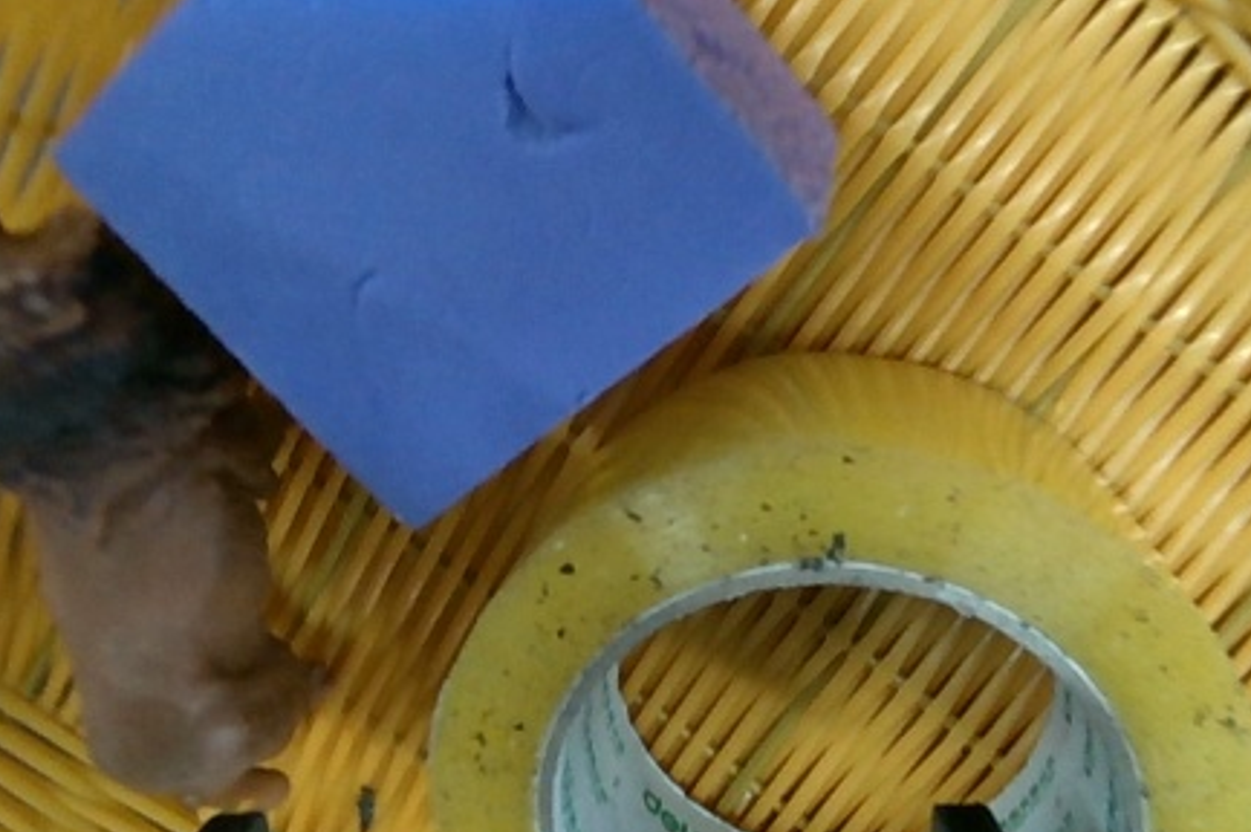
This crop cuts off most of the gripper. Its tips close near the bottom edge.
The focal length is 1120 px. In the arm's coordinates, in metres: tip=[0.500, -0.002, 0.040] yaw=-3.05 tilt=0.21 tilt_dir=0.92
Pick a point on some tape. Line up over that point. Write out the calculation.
Tape: pixel (847, 717)
Spot straight below the gripper: (622, 773)
Offset right in the picture ~ 0.036 m
Offset up in the picture ~ -0.001 m
Picture right, in the arm's axes = (cos(yaw), sin(yaw)) = (cos(-3.05), sin(-3.05)) = (-0.996, -0.091)
Picture up, in the arm's axes = (-sin(yaw), cos(yaw)) = (0.091, -0.996)
Move = offset right * picture right + offset up * picture up = 0.036 * (-0.996, -0.091) + (-0.001) * (0.091, -0.996) = (-0.036, -0.002) m
Goal = tip + move = (0.500, -0.002) + (-0.036, -0.002) = (0.464, -0.004) m
Length of the move = sqrt((-0.036)**2 + (-0.002)**2) = 0.036 m
Already lined up (within 0.02 m)? 0.036 >= 0.02, so no
